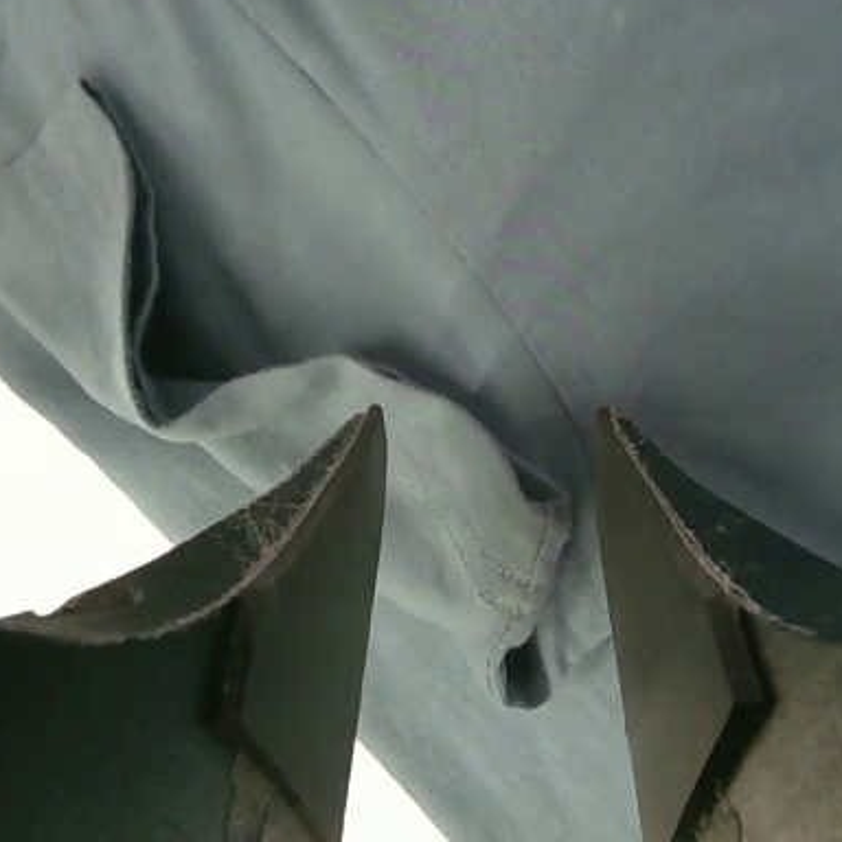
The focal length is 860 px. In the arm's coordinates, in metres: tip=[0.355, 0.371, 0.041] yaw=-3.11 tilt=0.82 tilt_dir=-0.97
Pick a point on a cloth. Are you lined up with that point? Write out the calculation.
Cloth: at (753, 119)
Going straight down, the gripper lands at: (552, 399)
Gap right in the image ≈ 0.037 m
Gap up in the image ≈ 0.054 m
Image right, in the arm's axes = (cos(yaw), sin(yaw)) = (cos(-3.11), sin(-3.11)) = (-1.000, -0.032)
Image up, in the arm's axes = (-sin(yaw), cos(yaw)) = (0.032, -1.000)
Move = gap right * image right + gap up * image up = 0.037 * (-1.000, -0.032) + 0.054 * (0.032, -1.000) = (-0.035, -0.055) m
New position = tip + move = (0.355, 0.371) + (-0.035, -0.055) = (0.320, 0.316) m
Distance to move = sqrt((-0.035)^2 + (-0.055)^2) = 0.065 m
Lined up (within 0.02 m)? 0.065 >= 0.02, so no
